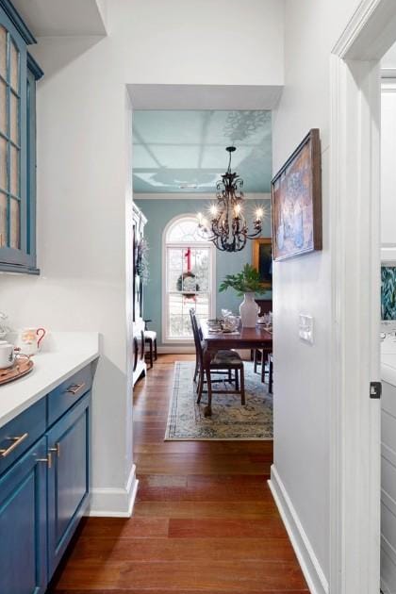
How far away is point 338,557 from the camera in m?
1.31

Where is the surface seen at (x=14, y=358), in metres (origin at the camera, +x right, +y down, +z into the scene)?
(-0.78, 0.26, 1.51)

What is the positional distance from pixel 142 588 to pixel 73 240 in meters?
1.76

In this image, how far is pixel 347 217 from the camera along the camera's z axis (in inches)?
50.4

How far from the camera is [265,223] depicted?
6.96 meters

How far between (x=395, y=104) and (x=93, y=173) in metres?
1.62

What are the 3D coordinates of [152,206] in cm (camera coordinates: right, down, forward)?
(-89, -177, 685)

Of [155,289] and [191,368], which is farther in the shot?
[155,289]

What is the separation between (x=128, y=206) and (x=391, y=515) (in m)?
2.04

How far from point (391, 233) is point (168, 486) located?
6.66ft

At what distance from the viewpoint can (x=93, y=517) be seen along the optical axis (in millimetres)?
2057

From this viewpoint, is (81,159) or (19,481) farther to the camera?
(81,159)

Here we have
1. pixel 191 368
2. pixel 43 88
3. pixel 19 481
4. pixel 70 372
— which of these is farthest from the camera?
pixel 191 368

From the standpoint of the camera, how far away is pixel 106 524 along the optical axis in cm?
199

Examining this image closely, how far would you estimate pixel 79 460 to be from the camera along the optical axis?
1.83 m

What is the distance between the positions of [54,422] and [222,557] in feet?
3.55

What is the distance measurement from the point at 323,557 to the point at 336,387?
0.76 meters

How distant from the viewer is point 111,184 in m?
2.05

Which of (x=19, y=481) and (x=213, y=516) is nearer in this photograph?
(x=19, y=481)

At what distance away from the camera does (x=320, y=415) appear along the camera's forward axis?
152 centimetres

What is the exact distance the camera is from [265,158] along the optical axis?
512 cm

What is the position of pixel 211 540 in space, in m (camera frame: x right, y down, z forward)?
(0.07, 1.28, 1.87)

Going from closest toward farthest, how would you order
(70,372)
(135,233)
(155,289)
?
(70,372), (135,233), (155,289)
